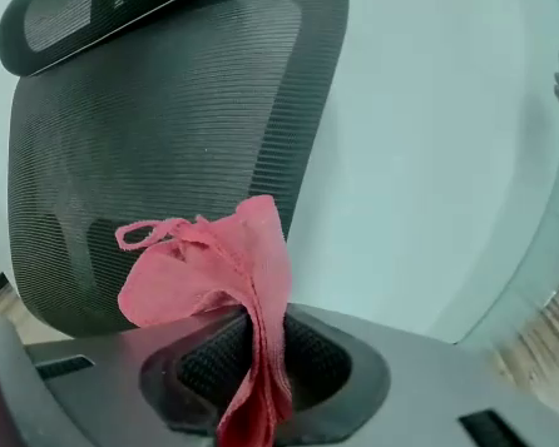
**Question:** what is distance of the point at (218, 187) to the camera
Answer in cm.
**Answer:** 14.9 cm

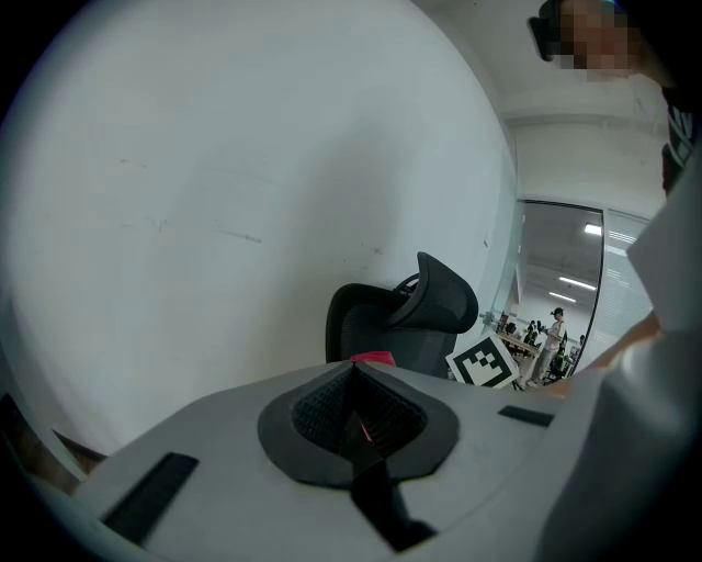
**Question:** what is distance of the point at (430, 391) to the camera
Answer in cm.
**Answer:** 6.6 cm

